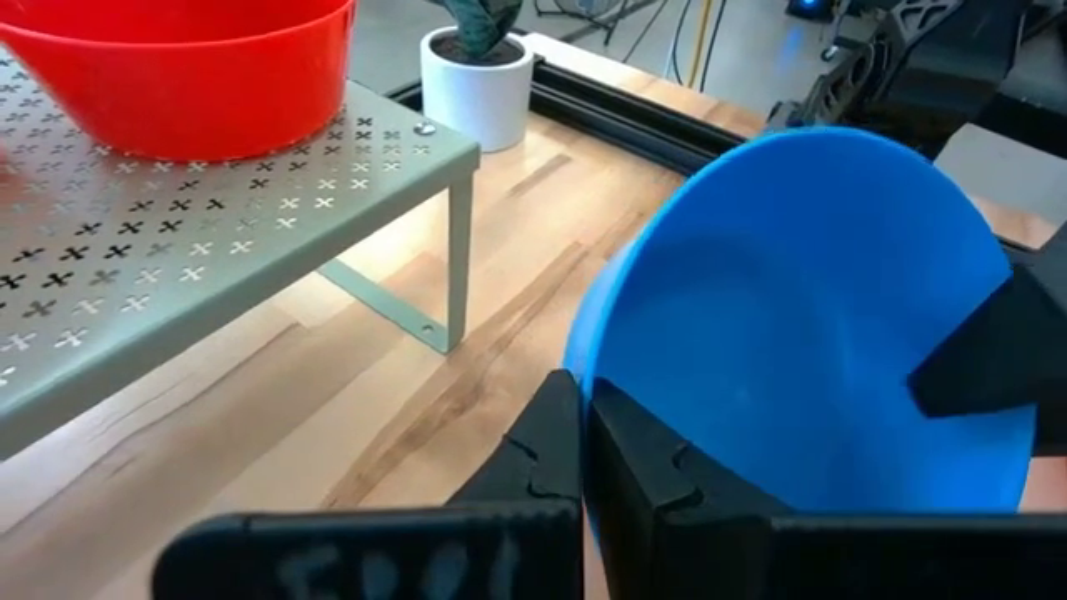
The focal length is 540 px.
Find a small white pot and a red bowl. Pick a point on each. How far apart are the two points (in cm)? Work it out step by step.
Small white pot: at (475, 97), depth: about 44.7 cm
Red bowl: at (194, 80), depth: about 16.4 cm
Gap across the image: about 11.8 cm
Depth gap = 44.7 - 16.4 = 28.3 cm
Distance = sqrt(gap across the image^2 + depth gap^2) = sqrt(11.8^2 + 28.3^2) = 30.7 cm
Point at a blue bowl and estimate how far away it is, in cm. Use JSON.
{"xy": [817, 259], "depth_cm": 14.8}
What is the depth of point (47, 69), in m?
0.161
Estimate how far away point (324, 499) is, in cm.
25.0
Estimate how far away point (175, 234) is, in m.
0.166
